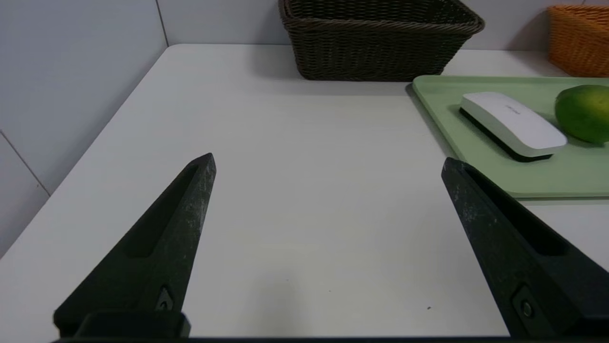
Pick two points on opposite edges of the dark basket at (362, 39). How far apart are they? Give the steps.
Real size ≈ 25.2 cm
Opposite edges: (291, 40), (466, 40)
Size in the image = 466 − 291 = 175 px
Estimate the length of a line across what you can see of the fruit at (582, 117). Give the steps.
Real size ≈ 6.6 cm
Opposite edges: (582, 85), (582, 139)
Size in the image = 139 − 85 = 54 px
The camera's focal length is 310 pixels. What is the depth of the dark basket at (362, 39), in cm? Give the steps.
Depth = focal length × real size ÷ size in the image = 310 × 25.2 ÷ 175 = 44.6 cm
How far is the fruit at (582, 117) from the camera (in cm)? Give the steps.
Depth = focal length × real size ÷ size in the image = 310 × 6.6 ÷ 54 = 37.9 cm
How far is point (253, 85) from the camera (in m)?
0.477
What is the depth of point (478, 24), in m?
0.433
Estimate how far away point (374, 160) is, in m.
0.350
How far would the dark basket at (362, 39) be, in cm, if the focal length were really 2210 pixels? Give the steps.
Depth = focal length × real size ÷ size in the image = 2210 × 25.2 ÷ 175 = 318.2 cm
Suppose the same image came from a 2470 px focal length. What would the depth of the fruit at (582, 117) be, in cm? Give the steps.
Depth = focal length × real size ÷ size in the image = 2470 × 6.6 ÷ 54 = 301.9 cm
